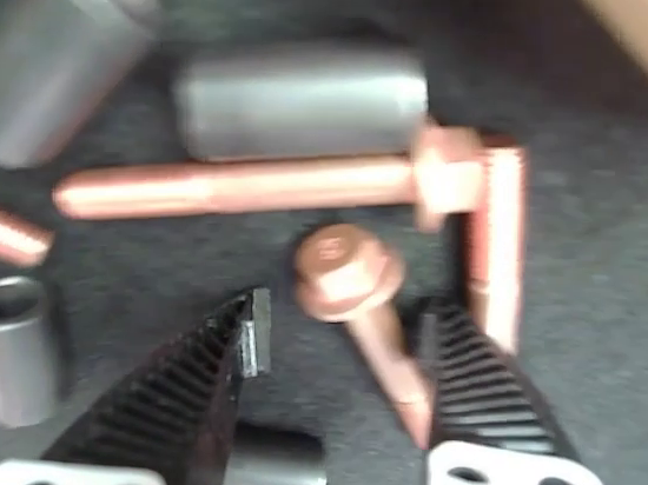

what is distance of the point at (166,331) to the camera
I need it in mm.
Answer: About 139 millimetres.
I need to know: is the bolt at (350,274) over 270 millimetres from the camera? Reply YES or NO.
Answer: NO.
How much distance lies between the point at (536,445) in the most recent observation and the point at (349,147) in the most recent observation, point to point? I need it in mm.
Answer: About 60 millimetres.
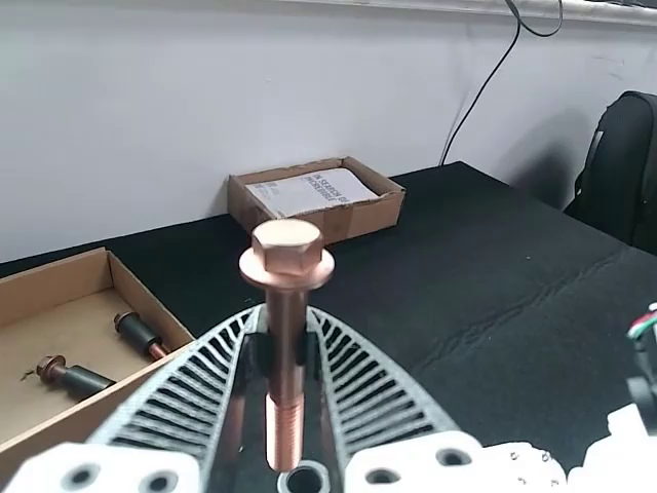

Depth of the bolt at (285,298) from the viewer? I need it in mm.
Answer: About 115 millimetres.
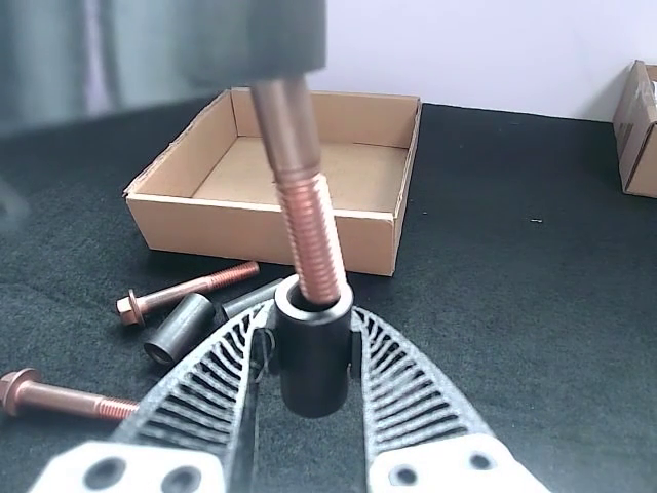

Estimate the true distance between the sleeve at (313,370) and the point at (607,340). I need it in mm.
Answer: About 178 millimetres.
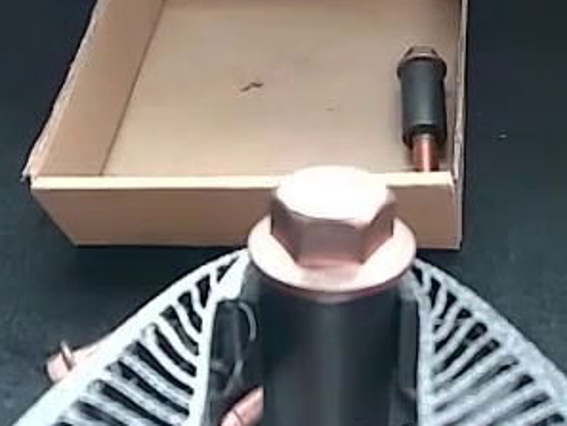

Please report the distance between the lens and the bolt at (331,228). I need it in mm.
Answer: About 116 millimetres.
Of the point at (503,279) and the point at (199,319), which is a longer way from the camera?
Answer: The point at (503,279).
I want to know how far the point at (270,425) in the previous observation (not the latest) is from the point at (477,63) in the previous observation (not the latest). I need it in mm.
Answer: About 339 millimetres.
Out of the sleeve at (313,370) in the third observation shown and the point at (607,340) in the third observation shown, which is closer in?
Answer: The sleeve at (313,370) in the third observation shown.
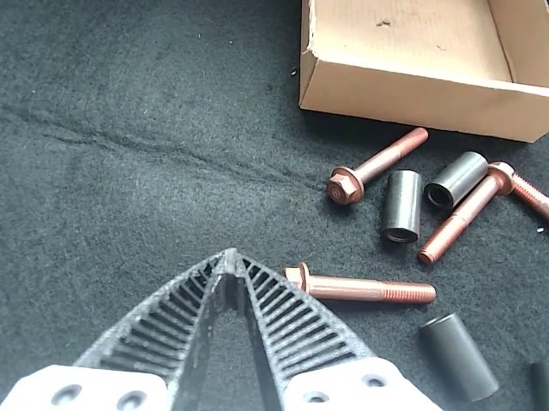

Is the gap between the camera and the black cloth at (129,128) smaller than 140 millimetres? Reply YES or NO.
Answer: NO.
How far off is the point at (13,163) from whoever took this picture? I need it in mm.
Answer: About 171 millimetres.
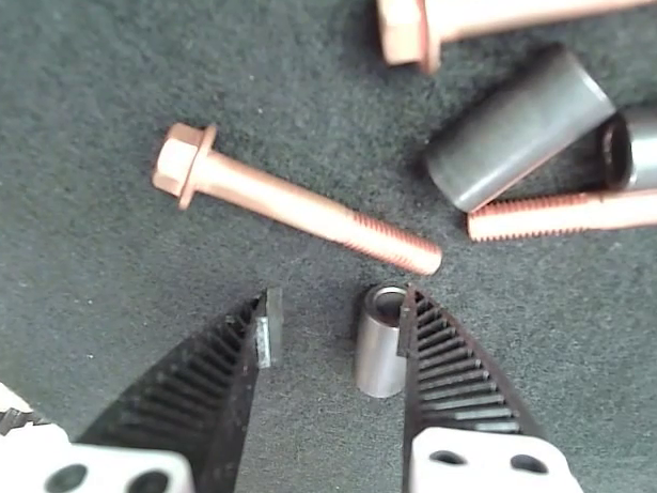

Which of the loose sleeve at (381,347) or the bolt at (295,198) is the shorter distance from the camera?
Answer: The bolt.
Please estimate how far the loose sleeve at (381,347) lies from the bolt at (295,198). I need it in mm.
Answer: About 48 millimetres.
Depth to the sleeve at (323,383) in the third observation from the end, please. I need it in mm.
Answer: About 123 millimetres.
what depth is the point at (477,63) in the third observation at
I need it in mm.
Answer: About 400 millimetres.
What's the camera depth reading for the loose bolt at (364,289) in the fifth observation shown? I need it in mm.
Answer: About 167 millimetres.
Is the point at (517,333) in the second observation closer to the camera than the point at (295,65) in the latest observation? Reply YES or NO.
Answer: NO.
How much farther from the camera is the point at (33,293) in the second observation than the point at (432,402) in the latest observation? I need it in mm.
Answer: 298 millimetres.
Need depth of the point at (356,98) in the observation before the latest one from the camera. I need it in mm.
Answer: About 204 millimetres.
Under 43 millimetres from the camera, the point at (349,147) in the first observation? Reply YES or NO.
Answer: NO.
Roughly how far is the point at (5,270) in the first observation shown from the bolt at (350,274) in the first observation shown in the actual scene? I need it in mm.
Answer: About 83 millimetres.
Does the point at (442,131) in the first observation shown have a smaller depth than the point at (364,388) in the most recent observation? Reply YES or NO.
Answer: YES.
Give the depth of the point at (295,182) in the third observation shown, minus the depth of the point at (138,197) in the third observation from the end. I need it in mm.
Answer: -222 millimetres.
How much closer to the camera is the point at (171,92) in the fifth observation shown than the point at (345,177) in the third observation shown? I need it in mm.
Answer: 143 millimetres.
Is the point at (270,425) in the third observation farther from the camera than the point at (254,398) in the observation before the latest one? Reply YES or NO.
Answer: YES.
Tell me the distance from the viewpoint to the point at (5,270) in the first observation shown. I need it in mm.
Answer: About 128 millimetres.
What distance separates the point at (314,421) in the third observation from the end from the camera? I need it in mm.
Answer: About 127 millimetres.
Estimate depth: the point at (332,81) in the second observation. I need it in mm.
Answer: About 582 millimetres.
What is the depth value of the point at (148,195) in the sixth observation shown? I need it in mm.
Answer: About 124 millimetres.
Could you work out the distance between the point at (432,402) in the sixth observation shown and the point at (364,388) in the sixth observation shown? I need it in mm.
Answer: About 56 millimetres.
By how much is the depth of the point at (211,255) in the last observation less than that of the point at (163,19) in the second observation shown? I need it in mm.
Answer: 287 millimetres.
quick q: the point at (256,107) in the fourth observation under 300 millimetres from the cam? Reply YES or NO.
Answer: NO.
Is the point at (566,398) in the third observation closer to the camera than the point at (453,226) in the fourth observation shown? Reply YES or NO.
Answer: YES.
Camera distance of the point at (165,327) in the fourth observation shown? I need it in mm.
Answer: About 113 millimetres.
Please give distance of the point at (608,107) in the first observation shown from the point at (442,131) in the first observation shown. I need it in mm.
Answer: About 35 millimetres.
